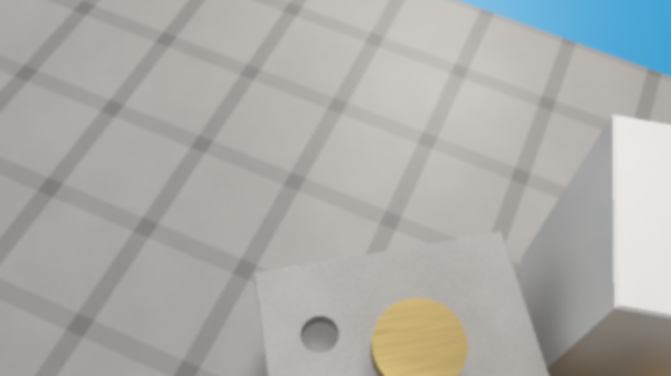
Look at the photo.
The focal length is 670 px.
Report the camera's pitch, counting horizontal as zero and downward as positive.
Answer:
About 60 deg.
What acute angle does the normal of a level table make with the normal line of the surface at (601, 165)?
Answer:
About 90 deg.
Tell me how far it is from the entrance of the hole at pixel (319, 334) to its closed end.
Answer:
About 0.006m.
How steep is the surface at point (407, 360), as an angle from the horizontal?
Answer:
About 0 deg.
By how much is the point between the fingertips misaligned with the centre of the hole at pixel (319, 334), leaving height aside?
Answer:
About 0.049m.
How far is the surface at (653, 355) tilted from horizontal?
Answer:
About 90 deg.
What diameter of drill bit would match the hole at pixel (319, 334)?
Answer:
About 0.011m.
